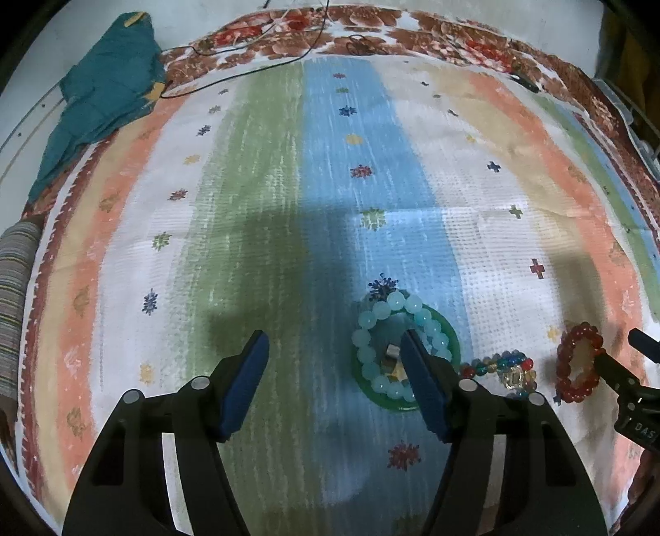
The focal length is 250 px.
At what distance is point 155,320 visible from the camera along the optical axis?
16.1 centimetres

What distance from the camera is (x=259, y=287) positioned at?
0.574 feet

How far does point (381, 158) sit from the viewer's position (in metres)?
0.22

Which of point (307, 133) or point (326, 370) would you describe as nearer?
point (326, 370)

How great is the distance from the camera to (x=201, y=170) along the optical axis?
0.753 ft

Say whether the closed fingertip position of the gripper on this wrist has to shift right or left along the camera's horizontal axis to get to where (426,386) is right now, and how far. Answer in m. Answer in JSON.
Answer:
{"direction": "right", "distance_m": 0.033}

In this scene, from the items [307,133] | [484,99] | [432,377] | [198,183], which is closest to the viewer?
[432,377]

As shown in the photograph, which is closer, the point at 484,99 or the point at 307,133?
the point at 307,133

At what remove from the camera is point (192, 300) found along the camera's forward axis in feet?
0.55

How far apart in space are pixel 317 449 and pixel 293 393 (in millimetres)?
40

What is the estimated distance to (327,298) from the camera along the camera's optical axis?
172 millimetres

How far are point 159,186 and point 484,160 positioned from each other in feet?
1.18

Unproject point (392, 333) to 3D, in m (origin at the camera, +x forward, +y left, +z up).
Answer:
(0.160, -0.038, -0.040)

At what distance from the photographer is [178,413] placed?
0.05 metres

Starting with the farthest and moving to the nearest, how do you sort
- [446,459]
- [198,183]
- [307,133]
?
1. [307,133]
2. [198,183]
3. [446,459]

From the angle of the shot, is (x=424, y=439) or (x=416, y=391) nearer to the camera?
(x=416, y=391)

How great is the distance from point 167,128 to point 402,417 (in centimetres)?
45.9

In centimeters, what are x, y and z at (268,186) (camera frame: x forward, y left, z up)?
(21.5, 6.0, 7.8)

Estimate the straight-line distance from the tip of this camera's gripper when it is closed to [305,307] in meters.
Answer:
0.04

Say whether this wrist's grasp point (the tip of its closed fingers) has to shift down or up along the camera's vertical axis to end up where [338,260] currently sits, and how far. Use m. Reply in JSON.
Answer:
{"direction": "up", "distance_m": 0.043}

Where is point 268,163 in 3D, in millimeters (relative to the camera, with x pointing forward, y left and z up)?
(228, 65, 108)

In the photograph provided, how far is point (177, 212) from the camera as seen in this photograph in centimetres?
20.5

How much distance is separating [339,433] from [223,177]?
0.24 meters

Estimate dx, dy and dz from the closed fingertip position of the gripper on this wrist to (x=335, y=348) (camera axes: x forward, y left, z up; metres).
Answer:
(0.027, -0.001, -0.014)

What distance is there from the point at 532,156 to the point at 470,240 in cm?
20.5

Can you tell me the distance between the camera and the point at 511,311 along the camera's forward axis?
15.7cm

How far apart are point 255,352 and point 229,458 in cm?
10.0
